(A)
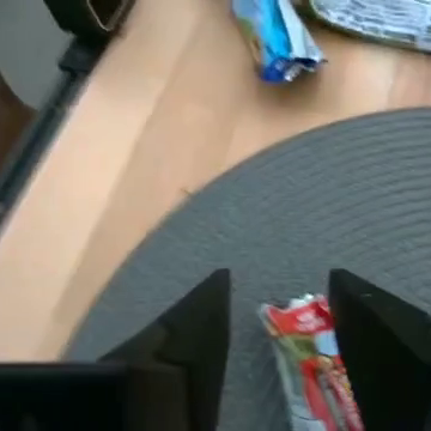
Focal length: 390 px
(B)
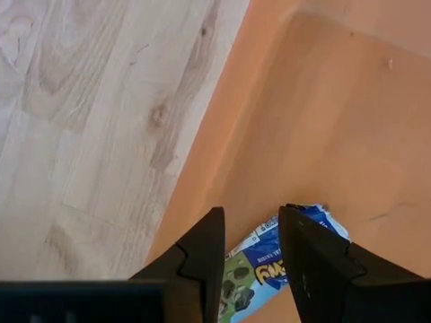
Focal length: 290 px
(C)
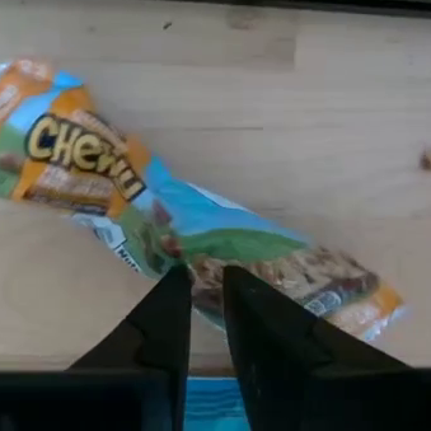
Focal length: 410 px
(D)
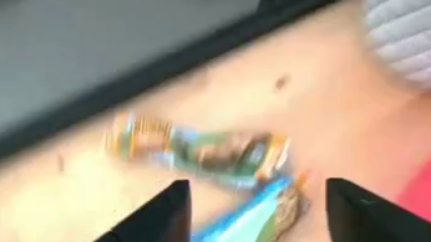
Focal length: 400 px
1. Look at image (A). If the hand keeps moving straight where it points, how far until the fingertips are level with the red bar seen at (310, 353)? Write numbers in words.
two centimetres
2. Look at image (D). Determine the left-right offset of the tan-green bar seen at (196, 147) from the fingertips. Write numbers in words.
three centimetres to the left
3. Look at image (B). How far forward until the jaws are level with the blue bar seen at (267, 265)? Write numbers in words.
three centimetres
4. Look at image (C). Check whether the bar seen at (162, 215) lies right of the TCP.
no
